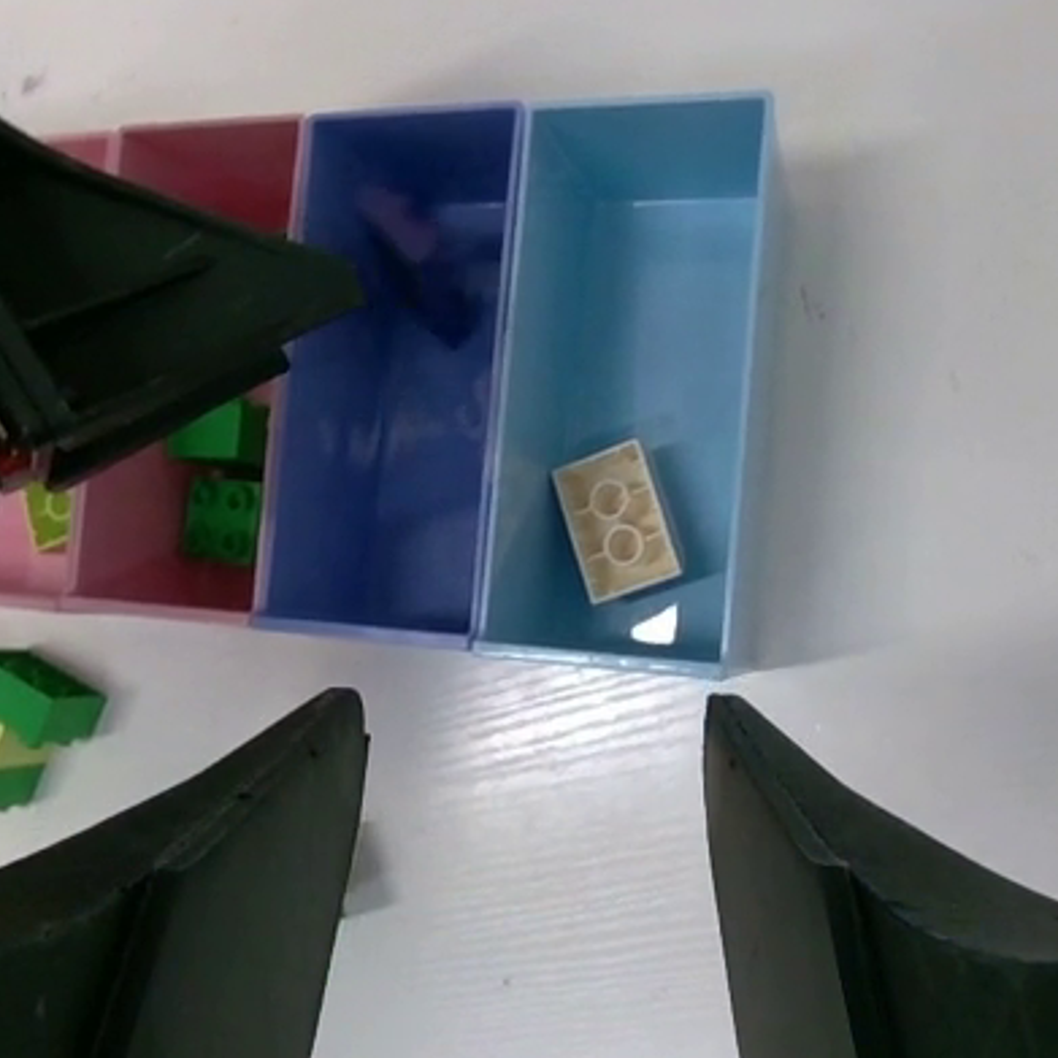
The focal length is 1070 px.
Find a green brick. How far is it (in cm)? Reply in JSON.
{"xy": [39, 699], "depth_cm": 40.4}
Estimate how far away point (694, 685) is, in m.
0.364
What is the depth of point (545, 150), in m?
0.326
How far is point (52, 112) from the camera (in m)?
0.457
